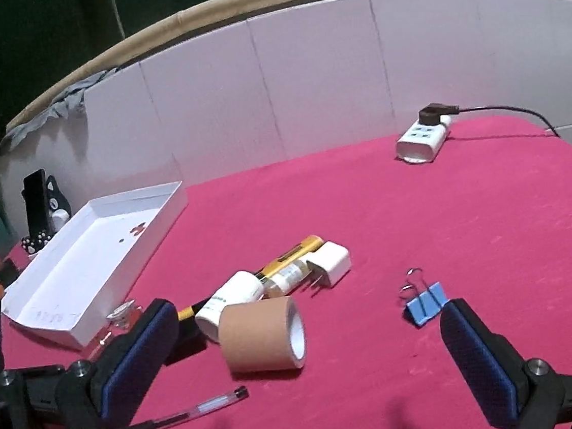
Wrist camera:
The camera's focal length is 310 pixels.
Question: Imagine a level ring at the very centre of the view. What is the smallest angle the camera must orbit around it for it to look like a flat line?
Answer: About 32 degrees

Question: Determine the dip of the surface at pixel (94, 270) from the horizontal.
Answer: About 3 degrees

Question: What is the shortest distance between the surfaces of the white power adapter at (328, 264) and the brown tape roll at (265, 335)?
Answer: About 4.8 cm

